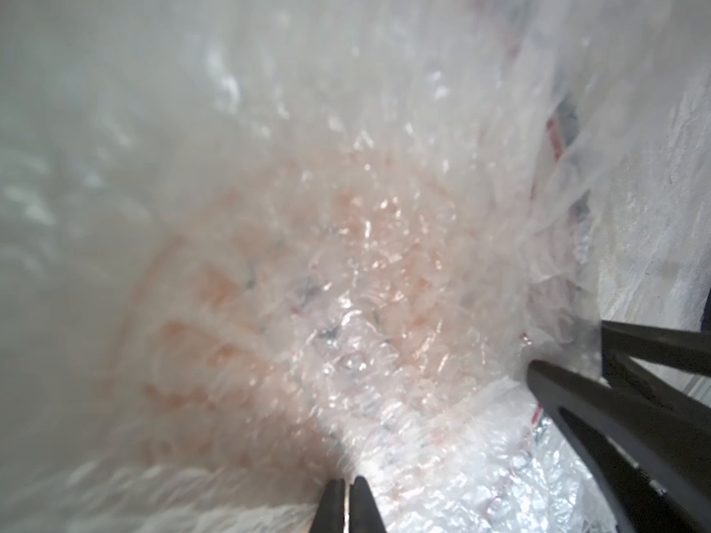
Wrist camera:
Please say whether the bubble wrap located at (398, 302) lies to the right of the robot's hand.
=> yep
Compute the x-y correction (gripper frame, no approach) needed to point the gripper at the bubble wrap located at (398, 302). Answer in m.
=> right: 0.011 m and up: 0.048 m
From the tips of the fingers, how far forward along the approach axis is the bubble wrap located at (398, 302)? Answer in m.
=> 0.012 m
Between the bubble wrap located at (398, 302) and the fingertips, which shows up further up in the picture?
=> the bubble wrap located at (398, 302)
